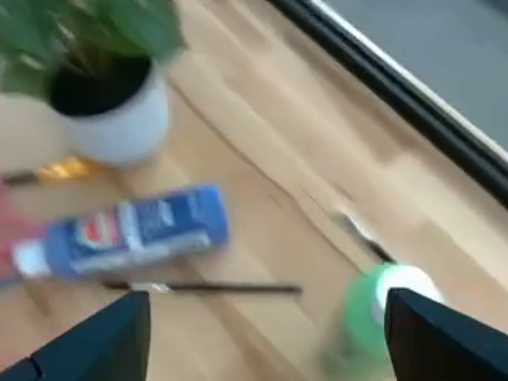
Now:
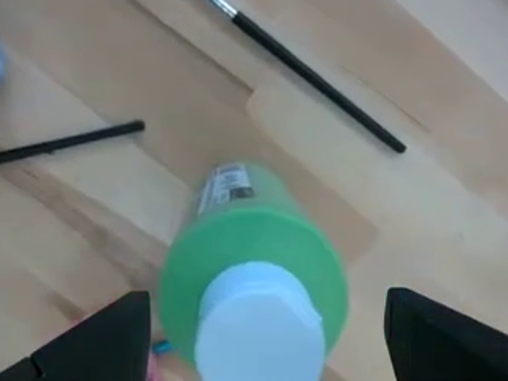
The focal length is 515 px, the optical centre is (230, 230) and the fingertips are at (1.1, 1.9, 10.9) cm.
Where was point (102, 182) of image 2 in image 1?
[267, 322]
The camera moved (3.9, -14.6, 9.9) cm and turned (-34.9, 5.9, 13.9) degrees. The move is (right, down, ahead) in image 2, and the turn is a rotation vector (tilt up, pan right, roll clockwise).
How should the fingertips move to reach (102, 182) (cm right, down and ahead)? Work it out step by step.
In image 1: (267, 322)
Lens distortion: small
Corrected for the turn = (267, 322) rotated by (34.9, -5.9, -13.9) degrees = (195, -10)
Parallax in y = -10 - 182 = -192 px
Pixels from centre = -10 - 230 = -240 px
Depth = (focal length * move down - pixels from centre * move ahead) / parallax = (515 * (-14.6) - (-240) * 9.9) / (-192) = (-7519 - (-2376)) / (-192) = -5143 / (-192) = 26.8 cm
Right of the camera = (x - centre x) * depth / focal length = (102 - 230) * 26.8 / 515 = -6.7 cm
Down from the camera = (y - centre y) * depth / focal length = (182 - 230) * 26.8 / 515 = -2.5 cm
Offset = (right, down, depth) - fingertips = (-6.7, -2.5, 26.8) - (1.1, 1.9, 10.9) = (-7.8, -4.4, 15.9) cm
Is that point where the fingertips would close? no
